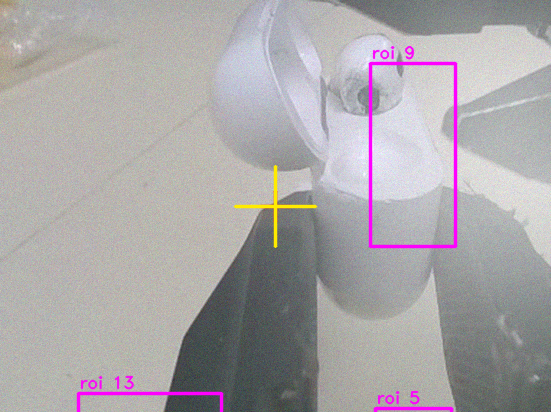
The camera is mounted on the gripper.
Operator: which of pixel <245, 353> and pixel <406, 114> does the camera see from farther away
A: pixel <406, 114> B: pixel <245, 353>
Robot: A: pixel <406, 114>
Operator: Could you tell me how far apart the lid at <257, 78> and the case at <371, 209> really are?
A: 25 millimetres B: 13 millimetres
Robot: A: 25 millimetres
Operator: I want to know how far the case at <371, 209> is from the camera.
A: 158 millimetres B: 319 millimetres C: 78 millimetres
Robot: C: 78 millimetres
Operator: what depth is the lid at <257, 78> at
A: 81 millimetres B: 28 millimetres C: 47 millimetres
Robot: A: 81 millimetres
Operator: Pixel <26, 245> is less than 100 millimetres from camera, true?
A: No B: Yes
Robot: A: No
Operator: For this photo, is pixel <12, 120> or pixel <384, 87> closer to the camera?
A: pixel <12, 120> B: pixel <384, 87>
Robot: B: pixel <384, 87>
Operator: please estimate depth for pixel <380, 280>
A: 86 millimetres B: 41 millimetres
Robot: A: 86 millimetres
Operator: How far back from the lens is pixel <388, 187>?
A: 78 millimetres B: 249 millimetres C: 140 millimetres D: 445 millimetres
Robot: A: 78 millimetres
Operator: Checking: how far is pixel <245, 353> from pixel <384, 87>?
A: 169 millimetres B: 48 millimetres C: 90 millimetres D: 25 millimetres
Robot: B: 48 millimetres
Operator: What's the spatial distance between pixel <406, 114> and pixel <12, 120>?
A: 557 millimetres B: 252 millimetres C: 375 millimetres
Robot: C: 375 millimetres
